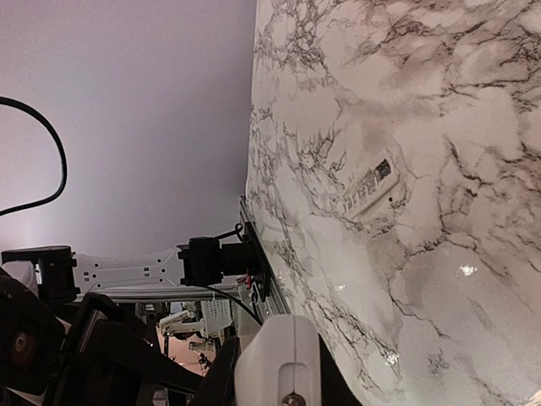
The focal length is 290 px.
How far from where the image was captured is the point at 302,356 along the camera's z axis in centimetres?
6.1

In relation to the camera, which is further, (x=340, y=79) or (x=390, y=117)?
(x=340, y=79)

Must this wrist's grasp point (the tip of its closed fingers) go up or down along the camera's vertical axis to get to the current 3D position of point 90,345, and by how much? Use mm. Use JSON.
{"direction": "down", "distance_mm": 23}

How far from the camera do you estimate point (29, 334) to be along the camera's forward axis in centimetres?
7.5

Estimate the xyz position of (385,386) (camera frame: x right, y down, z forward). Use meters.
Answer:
(0.083, 0.126, 0.159)

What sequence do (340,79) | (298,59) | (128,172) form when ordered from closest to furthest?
1. (340,79)
2. (298,59)
3. (128,172)

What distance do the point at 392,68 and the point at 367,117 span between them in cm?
4.2

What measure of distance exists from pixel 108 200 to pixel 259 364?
0.717 metres

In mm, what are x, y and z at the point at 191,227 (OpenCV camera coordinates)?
(-186, 69, 732)

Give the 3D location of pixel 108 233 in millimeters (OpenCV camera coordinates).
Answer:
(-408, 84, 690)

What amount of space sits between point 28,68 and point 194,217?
589mm

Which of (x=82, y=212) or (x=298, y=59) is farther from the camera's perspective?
(x=82, y=212)

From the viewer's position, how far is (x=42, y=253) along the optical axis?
0.363 metres

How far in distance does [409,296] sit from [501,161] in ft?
0.302

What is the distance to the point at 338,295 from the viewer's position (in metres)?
0.235

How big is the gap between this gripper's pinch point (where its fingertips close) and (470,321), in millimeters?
92

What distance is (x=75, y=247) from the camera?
0.683 m

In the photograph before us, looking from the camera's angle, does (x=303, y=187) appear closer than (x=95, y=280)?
Yes

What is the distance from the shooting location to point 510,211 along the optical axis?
0.085 meters

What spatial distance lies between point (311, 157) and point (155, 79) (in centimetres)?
47.6

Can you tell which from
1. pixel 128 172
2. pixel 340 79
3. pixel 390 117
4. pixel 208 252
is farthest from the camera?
pixel 128 172

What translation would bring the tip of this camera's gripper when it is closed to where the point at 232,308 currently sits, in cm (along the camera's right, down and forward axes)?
(-12.0, 35.4, 95.4)

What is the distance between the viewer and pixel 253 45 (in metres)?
0.599

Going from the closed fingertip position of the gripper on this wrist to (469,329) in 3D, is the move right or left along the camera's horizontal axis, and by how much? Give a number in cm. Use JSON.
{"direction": "right", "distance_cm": 9.2}

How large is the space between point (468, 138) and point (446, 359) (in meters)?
0.108

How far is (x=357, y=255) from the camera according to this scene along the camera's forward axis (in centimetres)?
20.7

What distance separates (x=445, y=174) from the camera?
0.398 feet
